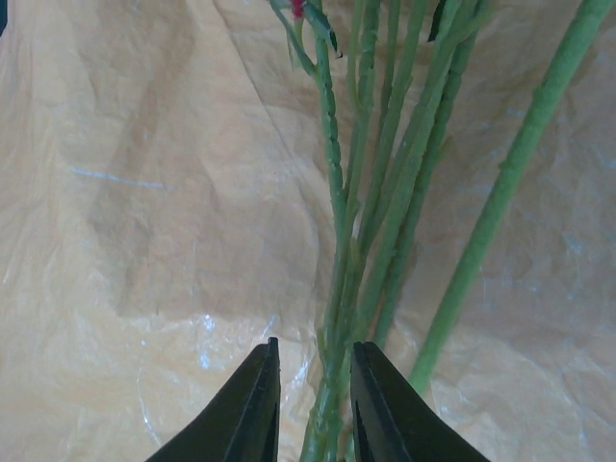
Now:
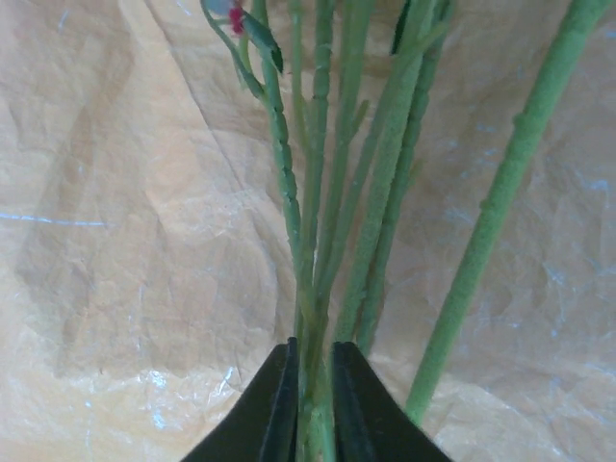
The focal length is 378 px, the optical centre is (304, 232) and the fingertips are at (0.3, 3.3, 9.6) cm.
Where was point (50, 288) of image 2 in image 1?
[116, 237]
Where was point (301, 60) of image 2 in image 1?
[355, 41]
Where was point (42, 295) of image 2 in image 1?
[109, 243]
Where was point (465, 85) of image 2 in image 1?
[498, 73]
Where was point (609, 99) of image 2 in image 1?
out of view
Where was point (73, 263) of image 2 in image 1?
[136, 217]
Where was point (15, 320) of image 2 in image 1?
[85, 264]
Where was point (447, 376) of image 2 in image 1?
[470, 331]
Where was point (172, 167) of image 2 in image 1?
[227, 138]
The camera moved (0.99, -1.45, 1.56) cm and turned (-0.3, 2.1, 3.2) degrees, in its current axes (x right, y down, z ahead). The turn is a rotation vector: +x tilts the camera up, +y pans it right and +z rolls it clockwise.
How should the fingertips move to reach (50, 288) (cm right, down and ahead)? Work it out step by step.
Same point in image 1: (116, 237)
Lens distortion: small
Corrected for the turn = (116, 237) rotated by (0.3, -2.1, -3.2) degrees = (99, 246)
Disparity in x = 99 − 50 = 49 px
Pixels from centre = 99 − 304 = -205 px
Depth = (focal length × move right − pixels from centre × move ahead) ÷ disparity = (378 × 0.99 − (-205) × 1.56) ÷ 49 = (374.22 − (-319.8)) ÷ 49 = 694.02 ÷ 49 = 14.2 cm
Right of the camera ≈ -9.7 cm
Down from the camera ≈ 2.1 cm
From the fingertips = (right, down, depth) − fingertips = (-9.7, 2.1, 14.2) − (0.3, 3.3, 9.6) = (-10.0, -1.2, 4.6) cm
Between the fingers? no
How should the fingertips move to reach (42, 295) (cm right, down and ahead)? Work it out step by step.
Same point in image 1: (109, 243)
Lens distortion: small
Corrected for the turn = (109, 243) rotated by (0.3, -2.1, -3.2) degrees = (92, 253)
Disparity in x = 92 − 42 = 50 px
Pixels from centre = 92 − 304 = -212 px
Depth = (focal length × move right − pixels from centre × move ahead) ÷ disparity = (378 × 0.99 − (-212) × 1.56) ÷ 50 = (374.22 − (-330.72)) ÷ 50 = 704.94 ÷ 50 = 14.1 cm
Right of the camera = (x − centre x) × depth ÷ focal length = (42 − 304) × 14.1 ÷ 378 = -9.8 cm
Down from the camera = (y − centre y) × depth ÷ focal length = (295 − 232) × 14.1 ÷ 378 = 2.4 cm
From the fingertips = (right, down, depth) − fingertips = (-9.8, 2.4, 14.1) − (0.3, 3.3, 9.6) = (-10.1, -0.9, 4.5) cm
Between the fingers? no
